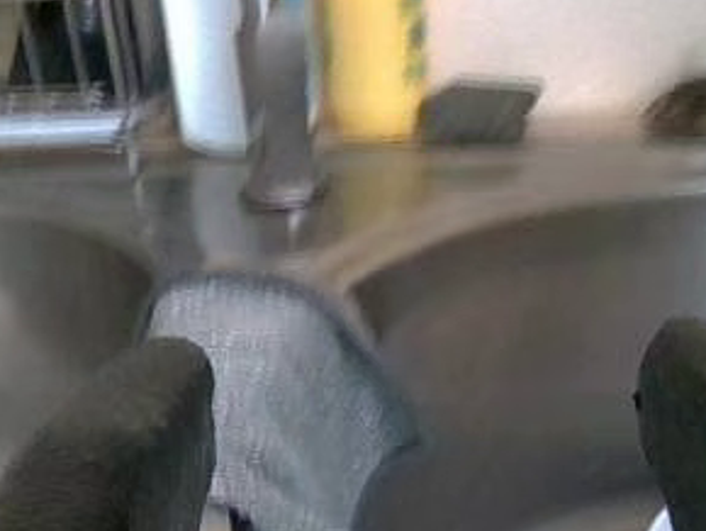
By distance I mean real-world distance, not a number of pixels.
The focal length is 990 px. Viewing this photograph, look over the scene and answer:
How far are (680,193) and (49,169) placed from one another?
29.3 cm

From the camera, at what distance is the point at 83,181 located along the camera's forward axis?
472 mm

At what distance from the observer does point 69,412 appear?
3.10 inches

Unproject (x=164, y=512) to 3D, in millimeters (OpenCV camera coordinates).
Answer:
(-14, 19, 74)

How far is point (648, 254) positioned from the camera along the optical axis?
0.416m

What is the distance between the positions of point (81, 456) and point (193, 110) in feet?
1.360

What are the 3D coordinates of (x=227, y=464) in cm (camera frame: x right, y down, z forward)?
(-3.0, 4.7, 23.2)

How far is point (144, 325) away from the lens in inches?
13.23

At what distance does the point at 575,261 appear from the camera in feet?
1.348

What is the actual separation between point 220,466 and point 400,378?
0.150 metres

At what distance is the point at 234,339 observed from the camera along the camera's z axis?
0.290 metres

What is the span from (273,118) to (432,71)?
13.3cm

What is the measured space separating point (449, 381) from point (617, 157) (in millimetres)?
138

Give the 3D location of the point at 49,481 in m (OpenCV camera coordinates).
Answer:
(-0.021, 0.015, 0.068)

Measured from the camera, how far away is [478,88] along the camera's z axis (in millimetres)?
495

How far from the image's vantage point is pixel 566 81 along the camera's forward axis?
0.504 meters

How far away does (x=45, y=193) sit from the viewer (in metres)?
0.461
